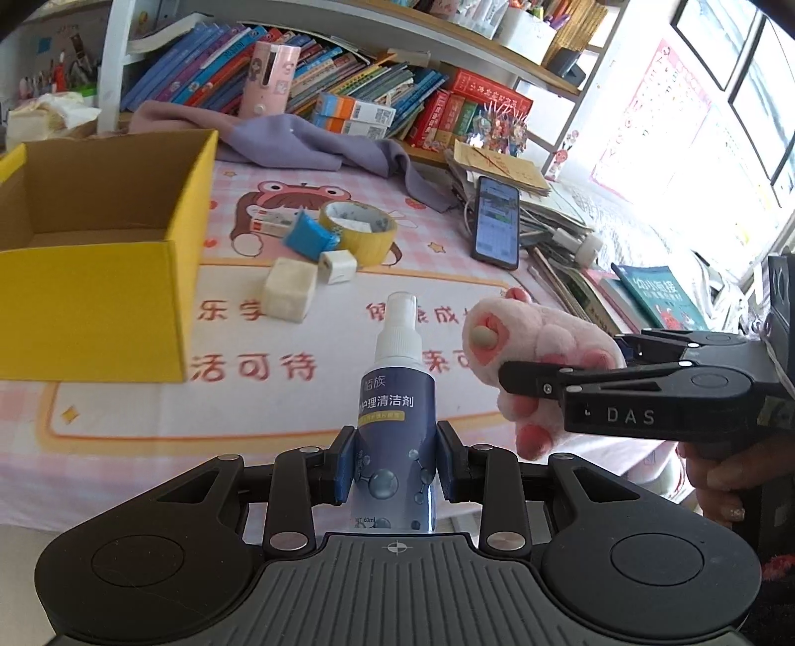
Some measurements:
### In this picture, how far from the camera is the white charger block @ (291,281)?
12.0 inches

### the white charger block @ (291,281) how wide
1.7 inches

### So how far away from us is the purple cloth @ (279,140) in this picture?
19.5 inches

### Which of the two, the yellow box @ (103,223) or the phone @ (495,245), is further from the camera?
The phone

